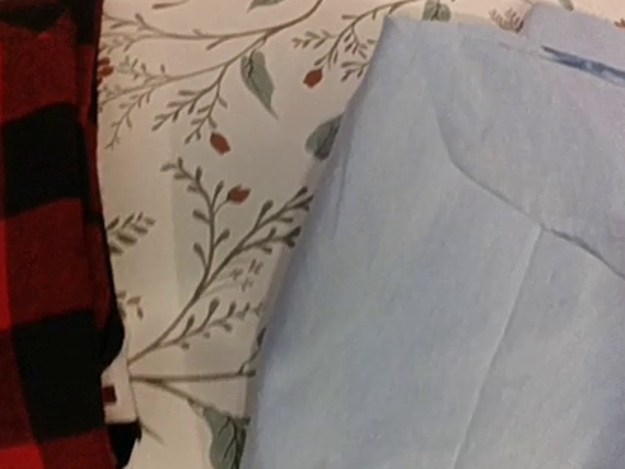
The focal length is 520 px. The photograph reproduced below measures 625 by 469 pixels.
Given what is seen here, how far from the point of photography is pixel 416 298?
19.4 centimetres

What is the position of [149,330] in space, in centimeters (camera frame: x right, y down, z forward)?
(-6.1, 3.5, 18.2)

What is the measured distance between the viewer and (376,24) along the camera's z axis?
23.4 cm

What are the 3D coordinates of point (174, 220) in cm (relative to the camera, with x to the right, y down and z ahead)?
(-5.3, -0.6, 19.4)

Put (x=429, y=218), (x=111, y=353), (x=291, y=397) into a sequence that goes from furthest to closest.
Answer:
(x=429, y=218) > (x=291, y=397) > (x=111, y=353)

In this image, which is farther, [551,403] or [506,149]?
[506,149]

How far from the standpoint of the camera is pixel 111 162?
19.4 centimetres

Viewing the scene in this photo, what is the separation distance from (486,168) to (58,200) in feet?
0.564

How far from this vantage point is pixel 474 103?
0.729 ft

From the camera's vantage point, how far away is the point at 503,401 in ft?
0.623

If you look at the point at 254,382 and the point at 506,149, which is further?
the point at 506,149

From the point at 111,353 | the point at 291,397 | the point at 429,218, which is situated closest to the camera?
the point at 111,353

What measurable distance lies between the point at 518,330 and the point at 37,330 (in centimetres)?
18.1

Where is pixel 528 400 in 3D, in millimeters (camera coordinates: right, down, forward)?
(89, 67, 192)

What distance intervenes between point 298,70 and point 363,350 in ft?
0.401

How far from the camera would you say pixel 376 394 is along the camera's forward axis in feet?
0.597

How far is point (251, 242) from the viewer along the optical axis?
0.198 m

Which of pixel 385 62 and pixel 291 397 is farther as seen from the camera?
pixel 385 62

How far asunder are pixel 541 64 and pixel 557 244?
96 mm

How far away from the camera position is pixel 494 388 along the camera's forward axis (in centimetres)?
19.1

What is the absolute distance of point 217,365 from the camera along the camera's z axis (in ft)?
0.604

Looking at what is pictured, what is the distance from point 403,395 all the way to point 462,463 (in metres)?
0.038

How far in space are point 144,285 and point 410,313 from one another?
101mm
